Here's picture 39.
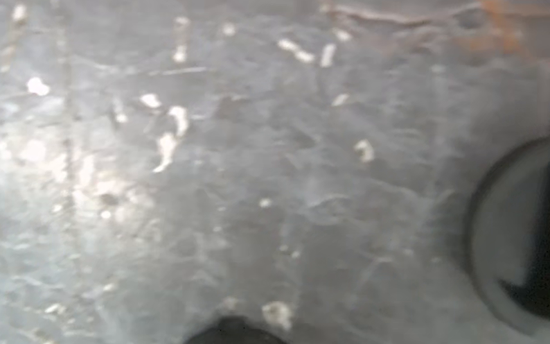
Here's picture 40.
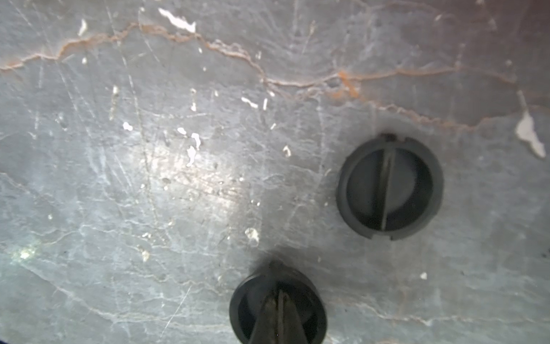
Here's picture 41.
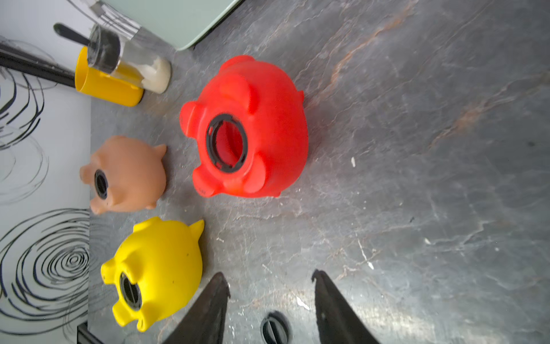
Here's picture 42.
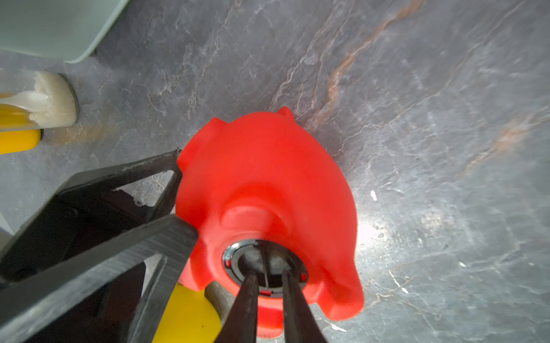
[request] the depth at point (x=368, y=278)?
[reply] That's 0.181 metres.
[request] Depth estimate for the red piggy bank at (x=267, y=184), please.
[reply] I'd estimate 0.085 metres.
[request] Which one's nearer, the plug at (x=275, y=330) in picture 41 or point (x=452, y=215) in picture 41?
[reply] Point (x=452, y=215) in picture 41, it seems.
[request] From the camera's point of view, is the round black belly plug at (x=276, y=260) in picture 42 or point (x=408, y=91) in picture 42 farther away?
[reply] Point (x=408, y=91) in picture 42 is the more distant one.
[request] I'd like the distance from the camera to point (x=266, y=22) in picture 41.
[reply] 0.253 metres from the camera.
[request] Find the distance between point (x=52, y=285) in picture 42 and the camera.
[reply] Close to 0.065 metres.
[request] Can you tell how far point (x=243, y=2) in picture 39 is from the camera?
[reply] 0.080 metres.
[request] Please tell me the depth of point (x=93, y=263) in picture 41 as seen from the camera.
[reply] The depth is 0.557 metres.
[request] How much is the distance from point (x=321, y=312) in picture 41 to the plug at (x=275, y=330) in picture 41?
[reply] Straight line: 0.180 metres.
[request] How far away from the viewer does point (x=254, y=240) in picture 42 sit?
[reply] About 0.087 metres.
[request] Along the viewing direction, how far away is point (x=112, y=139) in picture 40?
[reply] Close to 0.096 metres.
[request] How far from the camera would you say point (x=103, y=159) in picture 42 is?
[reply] Roughly 0.267 metres from the viewpoint.
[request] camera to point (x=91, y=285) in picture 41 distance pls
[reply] 0.559 metres, roughly.
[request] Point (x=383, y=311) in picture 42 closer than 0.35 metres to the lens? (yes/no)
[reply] yes
